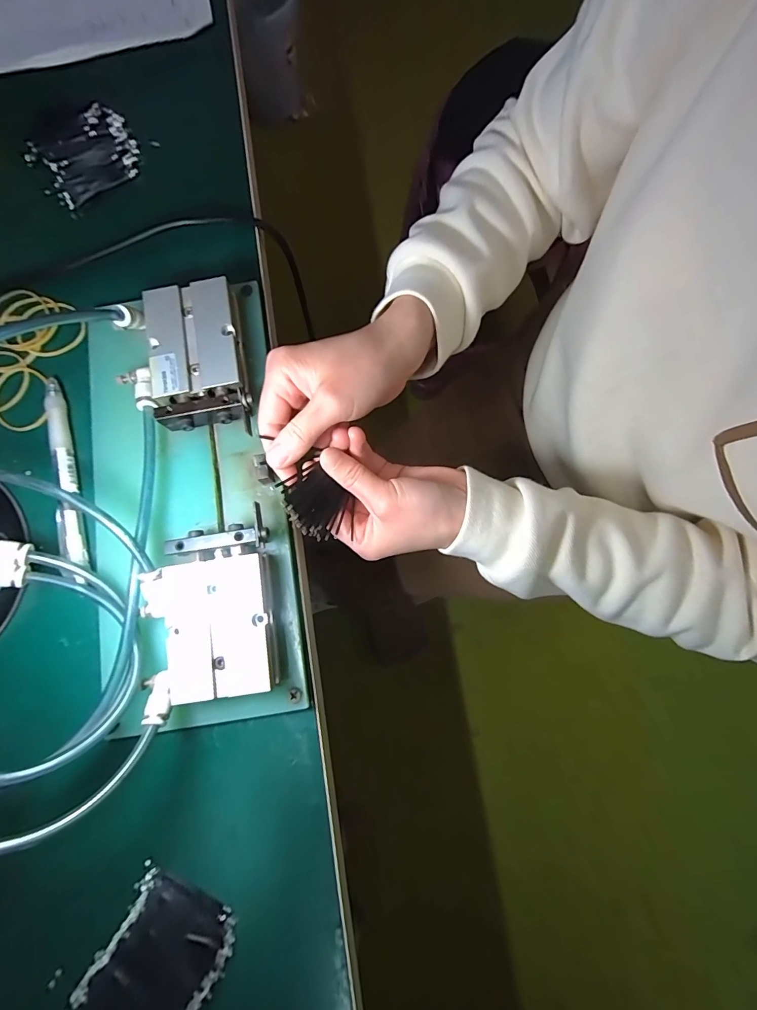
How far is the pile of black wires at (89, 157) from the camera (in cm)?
29.9
